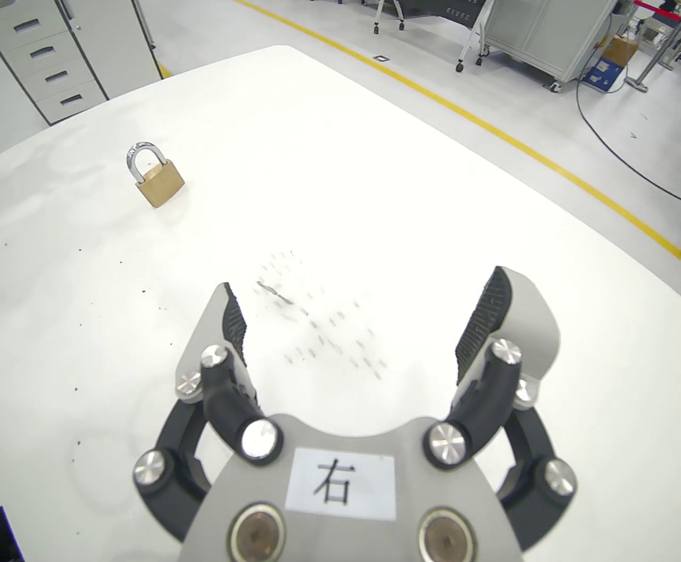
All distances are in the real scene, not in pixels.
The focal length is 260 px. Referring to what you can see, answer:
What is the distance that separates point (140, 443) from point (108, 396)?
4.7 centimetres

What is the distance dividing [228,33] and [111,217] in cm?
317.2

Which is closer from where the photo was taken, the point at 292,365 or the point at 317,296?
the point at 292,365

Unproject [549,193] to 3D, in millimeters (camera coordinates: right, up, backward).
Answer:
(1170, 425, -1385)

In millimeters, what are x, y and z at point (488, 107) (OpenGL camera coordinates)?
(1093, 1216, -1837)

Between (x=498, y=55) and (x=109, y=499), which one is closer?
(x=109, y=499)

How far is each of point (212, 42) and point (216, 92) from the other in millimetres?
2747

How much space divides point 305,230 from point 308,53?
2670 millimetres

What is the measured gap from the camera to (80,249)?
9.70 inches

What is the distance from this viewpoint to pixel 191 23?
8.054 feet

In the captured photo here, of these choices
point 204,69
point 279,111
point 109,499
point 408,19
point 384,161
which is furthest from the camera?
point 408,19

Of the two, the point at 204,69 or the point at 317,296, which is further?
the point at 204,69

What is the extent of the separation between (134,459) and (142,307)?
0.120 metres

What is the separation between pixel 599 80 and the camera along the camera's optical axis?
2.198 meters

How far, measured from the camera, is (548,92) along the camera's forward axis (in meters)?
2.049

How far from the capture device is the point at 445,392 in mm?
193

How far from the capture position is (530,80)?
7.033 feet

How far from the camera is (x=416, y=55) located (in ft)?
7.410

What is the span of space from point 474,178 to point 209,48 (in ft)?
9.645

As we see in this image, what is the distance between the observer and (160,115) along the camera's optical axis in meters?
0.360

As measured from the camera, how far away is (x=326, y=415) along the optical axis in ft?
0.598

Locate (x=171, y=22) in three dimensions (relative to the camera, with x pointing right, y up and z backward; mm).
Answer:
(-1887, 2691, -2466)

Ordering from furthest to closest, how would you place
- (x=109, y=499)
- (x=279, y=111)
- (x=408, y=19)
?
(x=408, y=19)
(x=279, y=111)
(x=109, y=499)
